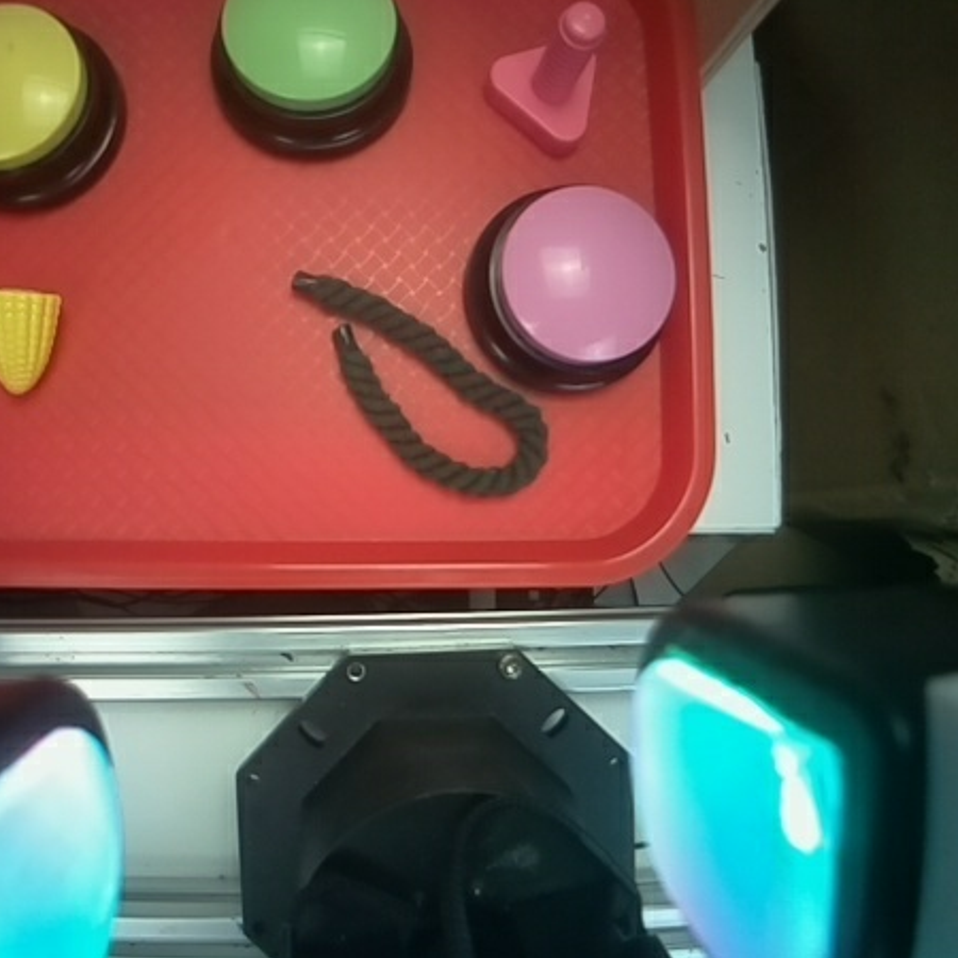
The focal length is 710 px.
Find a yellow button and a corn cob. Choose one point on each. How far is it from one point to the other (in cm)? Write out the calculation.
Yellow button: at (3, 86), depth ≈ 27.0 cm
Corn cob: at (18, 339), depth ≈ 28.4 cm
Gap in the image plane ≈ 10.1 cm
Depth gap = 28.4 - 27.0 = 1.4 cm
Distance = √(gap in the image plane² + depth gap²) = √(10.1² + 1.4²) = 10.2 cm
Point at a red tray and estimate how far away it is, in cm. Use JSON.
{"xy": [269, 533], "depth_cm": 30.3}
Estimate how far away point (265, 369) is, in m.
0.307
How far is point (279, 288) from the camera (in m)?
0.309
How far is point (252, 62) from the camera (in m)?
0.285
